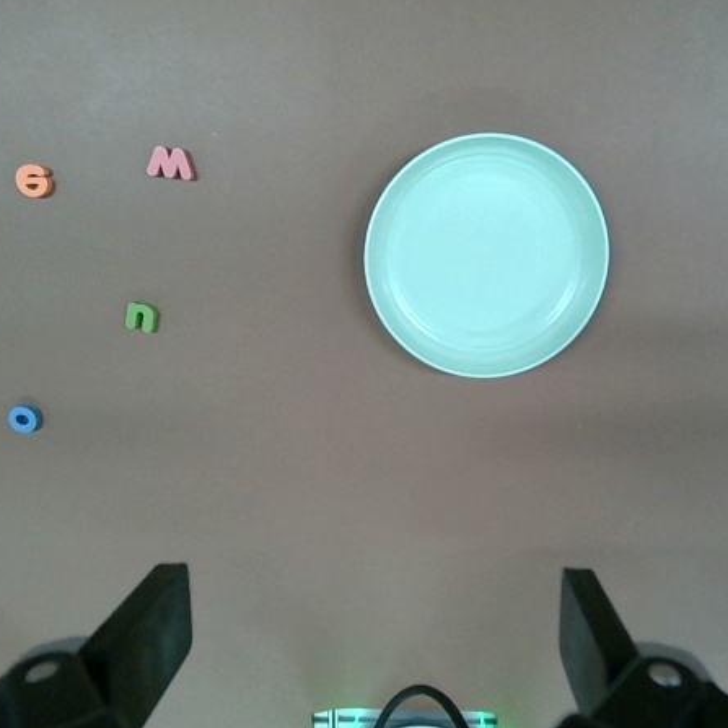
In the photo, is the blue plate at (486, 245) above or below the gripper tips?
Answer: Above.
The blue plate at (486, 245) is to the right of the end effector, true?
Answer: Yep.
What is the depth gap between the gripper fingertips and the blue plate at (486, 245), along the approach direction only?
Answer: 38 centimeters.
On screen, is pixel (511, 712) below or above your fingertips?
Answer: Below.
